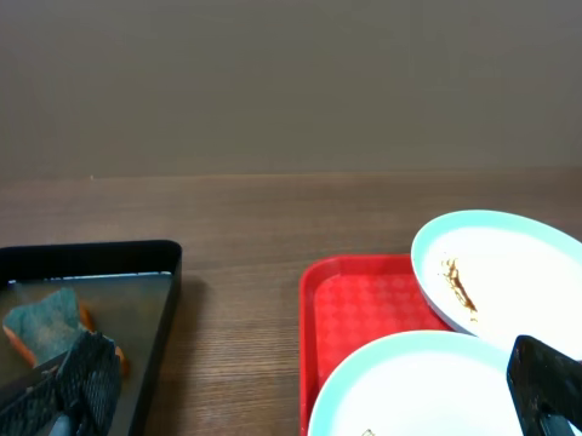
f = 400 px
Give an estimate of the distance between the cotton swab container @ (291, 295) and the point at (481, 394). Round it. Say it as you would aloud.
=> Not found
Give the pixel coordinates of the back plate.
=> (526, 282)
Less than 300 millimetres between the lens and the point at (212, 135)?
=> No
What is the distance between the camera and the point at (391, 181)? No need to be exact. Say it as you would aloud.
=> Five hundred eighty-six millimetres
